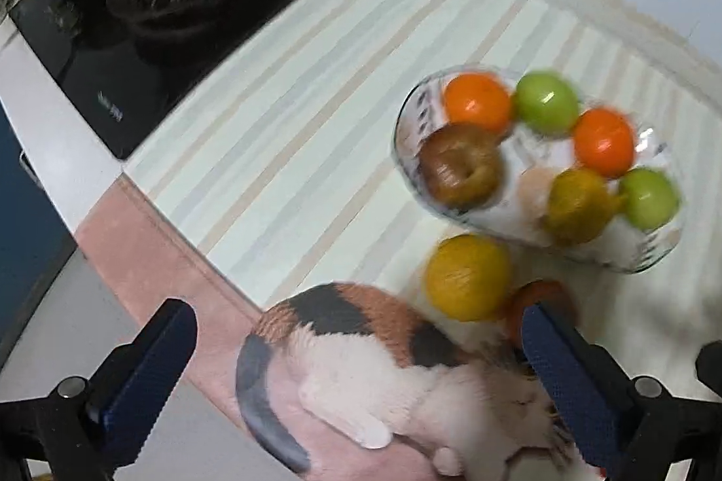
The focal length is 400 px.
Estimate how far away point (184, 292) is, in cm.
31.2
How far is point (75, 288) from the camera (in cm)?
111.2
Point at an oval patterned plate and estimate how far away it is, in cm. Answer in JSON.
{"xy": [410, 133], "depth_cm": 33.6}
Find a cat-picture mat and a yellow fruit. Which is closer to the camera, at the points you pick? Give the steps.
Cat-picture mat: pixel (387, 369), depth ≈ 27.6 cm
Yellow fruit: pixel (467, 277), depth ≈ 24.7 cm
Depths: 24.7 < 27.6
Answer: yellow fruit
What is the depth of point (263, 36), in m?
0.430
